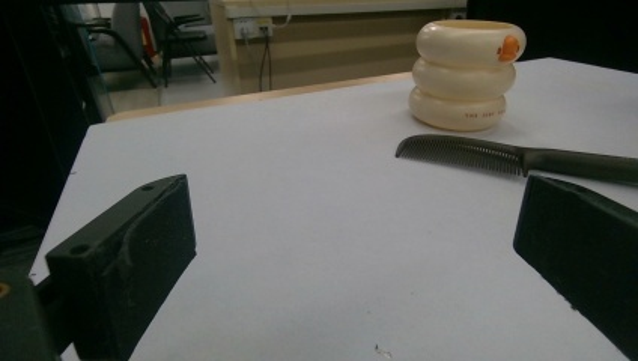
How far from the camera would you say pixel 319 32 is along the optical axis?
1589mm

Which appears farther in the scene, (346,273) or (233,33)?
(233,33)

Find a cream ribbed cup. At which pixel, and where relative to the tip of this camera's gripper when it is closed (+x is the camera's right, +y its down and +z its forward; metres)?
(468,72), offset (0.134, -0.105, 0.200)

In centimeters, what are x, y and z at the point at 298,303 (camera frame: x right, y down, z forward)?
(-1.0, 6.3, 16.8)

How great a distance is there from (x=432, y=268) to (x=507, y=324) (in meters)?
0.044

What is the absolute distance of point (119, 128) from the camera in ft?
1.223

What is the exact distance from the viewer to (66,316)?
0.190 feet

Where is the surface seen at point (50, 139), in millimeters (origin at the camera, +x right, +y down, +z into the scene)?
(-882, -137, 1064)

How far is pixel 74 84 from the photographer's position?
1.185 meters

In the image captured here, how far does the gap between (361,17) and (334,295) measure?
1.713 metres

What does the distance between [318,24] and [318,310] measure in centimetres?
162.7

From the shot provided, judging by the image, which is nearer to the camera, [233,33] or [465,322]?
[465,322]

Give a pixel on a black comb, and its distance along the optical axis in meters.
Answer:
(513, 158), 0.274 meters

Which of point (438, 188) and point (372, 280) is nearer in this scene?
point (372, 280)

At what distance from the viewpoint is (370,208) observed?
0.776 ft

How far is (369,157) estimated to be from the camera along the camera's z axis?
304 mm

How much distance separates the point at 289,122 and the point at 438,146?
6.60 inches

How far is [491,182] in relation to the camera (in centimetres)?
26.4

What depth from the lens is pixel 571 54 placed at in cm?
119.0
